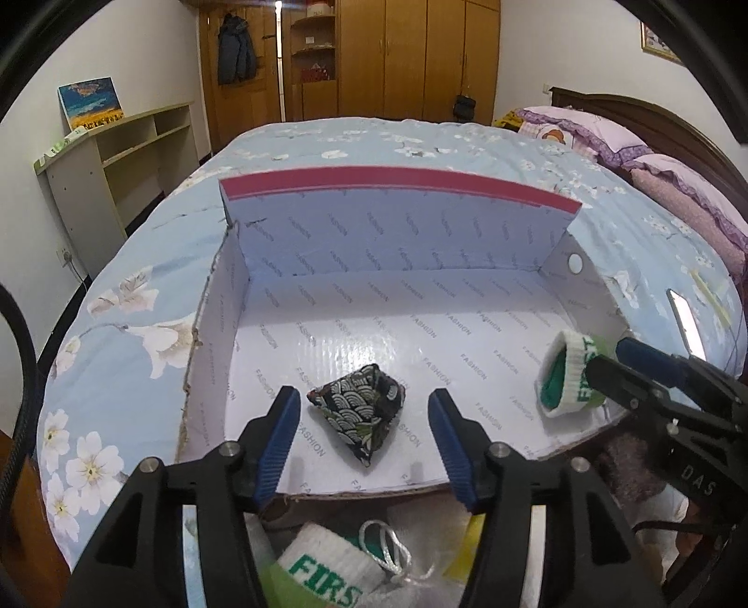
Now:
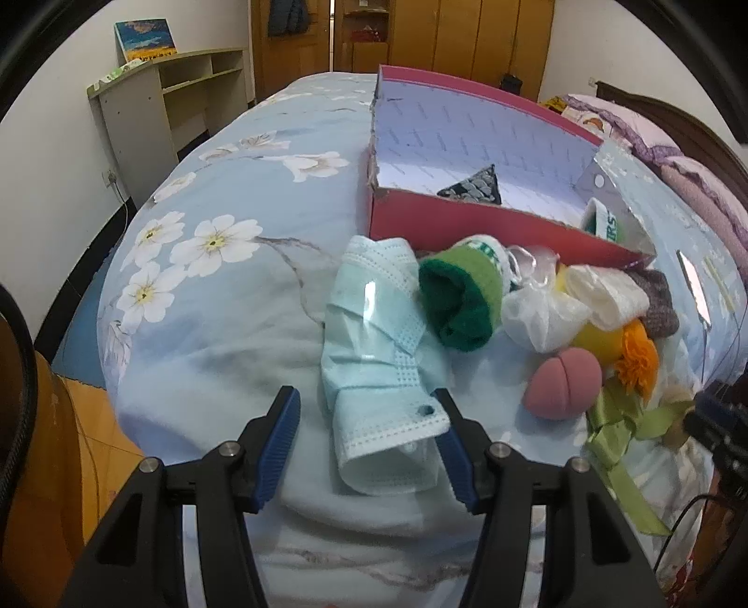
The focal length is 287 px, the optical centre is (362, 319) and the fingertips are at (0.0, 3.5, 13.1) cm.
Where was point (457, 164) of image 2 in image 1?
[359, 299]
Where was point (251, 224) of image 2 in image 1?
[114, 453]
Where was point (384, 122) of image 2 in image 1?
[254, 253]
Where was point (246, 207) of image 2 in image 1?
[108, 424]
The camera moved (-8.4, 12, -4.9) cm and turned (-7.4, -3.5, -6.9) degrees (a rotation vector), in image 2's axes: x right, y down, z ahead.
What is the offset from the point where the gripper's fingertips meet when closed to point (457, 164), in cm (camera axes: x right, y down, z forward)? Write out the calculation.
Same point in image 1: (359, 299)
Lens distortion: too large to triangulate
Depth by eye ≈ 25.4 cm
Right of the camera ≈ 9.9 cm
Down from the camera ≈ -16.1 cm
From the fingertips = (right, down, depth) - fingertips = (9.9, -16.1, 25.4) - (0.0, 3.5, 13.1) = (9.9, -19.6, 12.3) cm
If I closed now, would that point be between the fingertips? no
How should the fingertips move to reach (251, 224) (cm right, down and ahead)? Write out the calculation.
Same point in image 1: (114, 453)
Lens distortion: too large to triangulate
Depth by eye ≈ 18.8 cm
Right of the camera ≈ -7.9 cm
Down from the camera ≈ -6.9 cm
From the fingertips = (right, down, depth) - fingertips = (-7.9, -6.9, 18.8) - (0.0, 3.5, 13.1) = (-7.9, -10.4, 5.7) cm
If I closed now, would that point be between the fingertips? no
